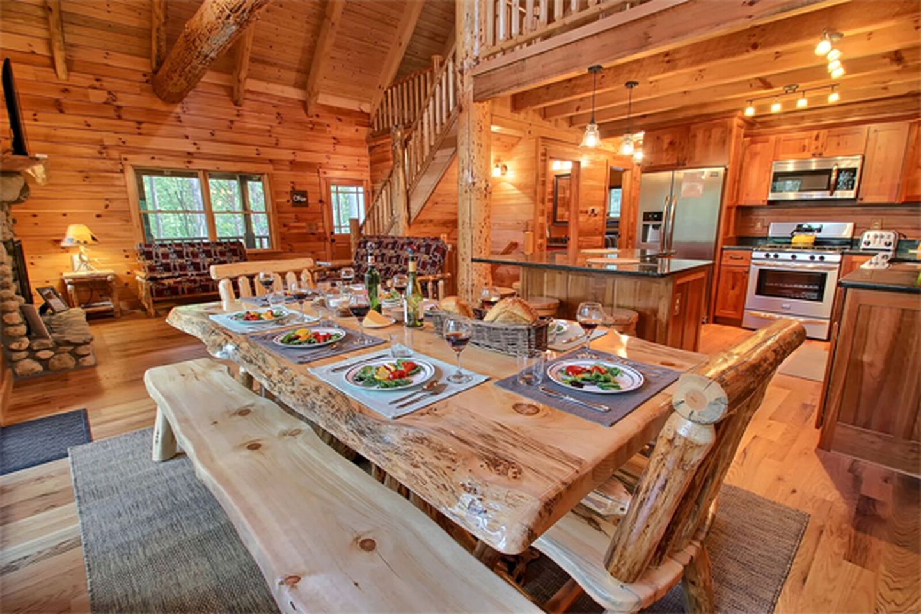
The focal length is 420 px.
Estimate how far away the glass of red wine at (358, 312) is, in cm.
150.6
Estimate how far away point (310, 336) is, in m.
1.538
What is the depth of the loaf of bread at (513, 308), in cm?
136.9
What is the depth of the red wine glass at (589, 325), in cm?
133.1
